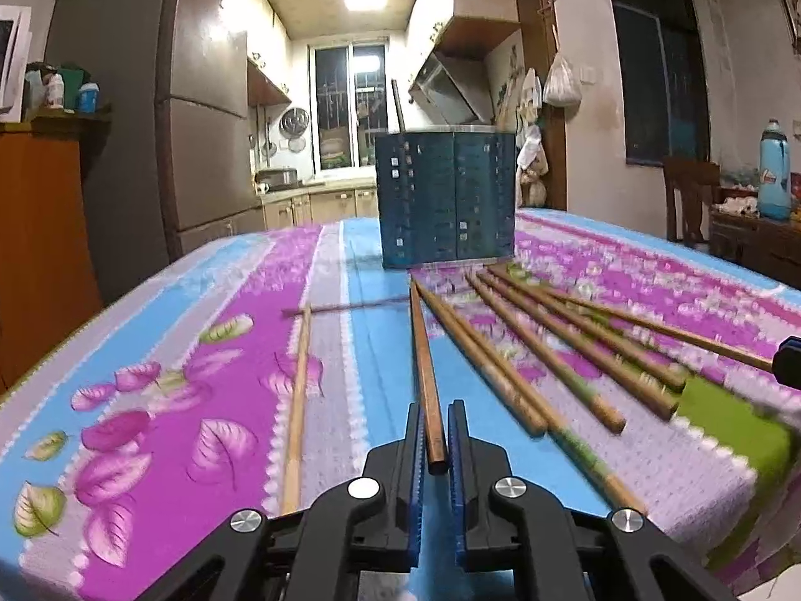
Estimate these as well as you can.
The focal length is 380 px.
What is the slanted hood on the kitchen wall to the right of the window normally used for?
It draws away smoke, steam and smells while someone is cooking.
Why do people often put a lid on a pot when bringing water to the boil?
A lid traps heat and steam, so the water boils faster and uses less energy.
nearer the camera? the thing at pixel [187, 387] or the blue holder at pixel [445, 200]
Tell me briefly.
Looks like the thing at pixel [187, 387].
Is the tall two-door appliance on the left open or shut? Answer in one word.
Shut
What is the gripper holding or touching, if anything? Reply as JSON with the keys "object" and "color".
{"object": "chopstick", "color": "brown"}
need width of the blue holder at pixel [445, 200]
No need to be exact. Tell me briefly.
Somewhere near 14 centimeters.
